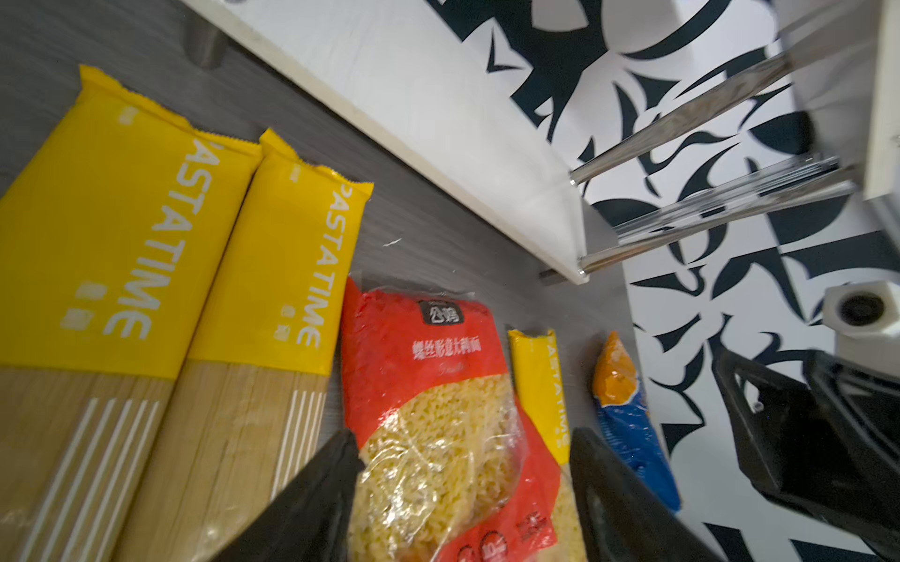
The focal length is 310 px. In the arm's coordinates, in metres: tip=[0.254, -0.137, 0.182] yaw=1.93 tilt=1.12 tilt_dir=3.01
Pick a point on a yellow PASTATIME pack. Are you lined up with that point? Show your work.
Yellow PASTATIME pack: at (270, 321)
Spot straight below the gripper: (290, 440)
Offset right in the picture ≈ -0.028 m
Offset up in the picture ≈ 0.062 m
Picture right, in the arm's axes = (cos(yaw), sin(yaw)) = (cos(1.93), sin(1.93)) = (-0.352, 0.936)
Picture up, in the arm's axes = (-sin(yaw), cos(yaw)) = (-0.936, -0.352)
Move = offset right × picture right + offset up × picture up = -0.028 × (-0.352, 0.936) + 0.062 × (-0.936, -0.352) = (-0.048, -0.048) m
Target = tip + move = (0.254, -0.137) + (-0.048, -0.048) = (0.206, -0.185) m
Length of the move = √((-0.048)² + (-0.048)²) = 0.068 m
Lined up (within 0.02 m)? 0.068 ≥ 0.02, so no
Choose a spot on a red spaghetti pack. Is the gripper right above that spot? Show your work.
Red spaghetti pack: at (457, 484)
Spot straight below the gripper: (290, 440)
Offset right in the picture ≈ 0.120 m
Offset up in the picture ≈ -0.029 m
Picture right, in the arm's axes = (cos(yaw), sin(yaw)) = (cos(1.93), sin(1.93)) = (-0.352, 0.936)
Picture up, in the arm's axes = (-sin(yaw), cos(yaw)) = (-0.936, -0.352)
Move = offset right × picture right + offset up × picture up = 0.120 × (-0.352, 0.936) + (-0.029) × (-0.936, -0.352) = (-0.015, 0.123) m
Target = tip + move = (0.254, -0.137) + (-0.015, 0.123) = (0.239, -0.014) m
Length of the move = √((-0.015)² + 0.123²) = 0.124 m
Lined up (within 0.02 m)? 0.124 ≥ 0.02, so no
